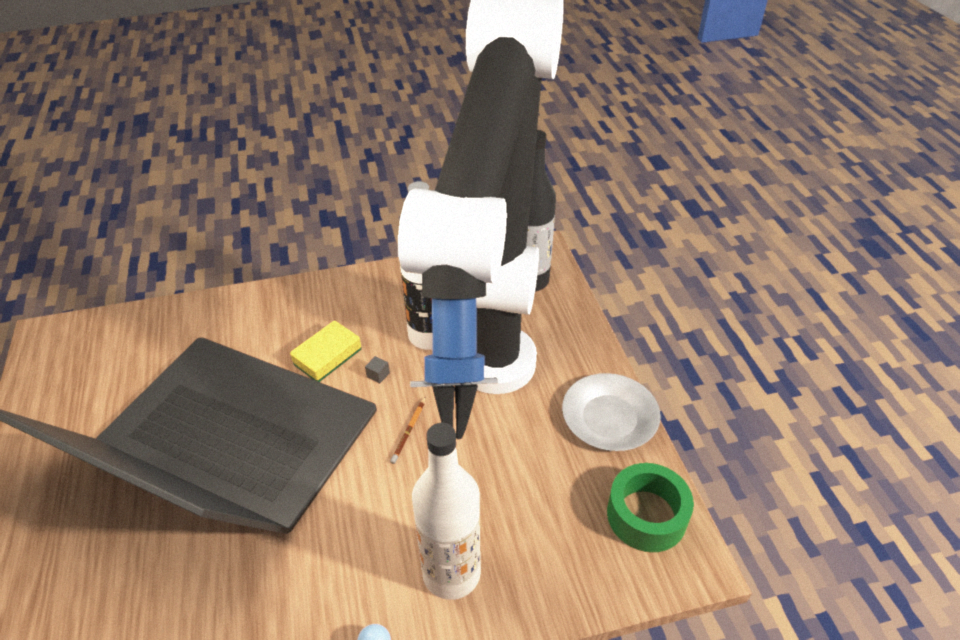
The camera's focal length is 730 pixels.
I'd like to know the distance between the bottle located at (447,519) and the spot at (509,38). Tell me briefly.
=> Estimated: 22 inches.
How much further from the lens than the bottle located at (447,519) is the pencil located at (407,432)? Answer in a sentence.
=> The pencil located at (407,432) sits 12 inches further back.
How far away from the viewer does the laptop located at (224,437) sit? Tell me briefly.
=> About 43 inches from the camera.
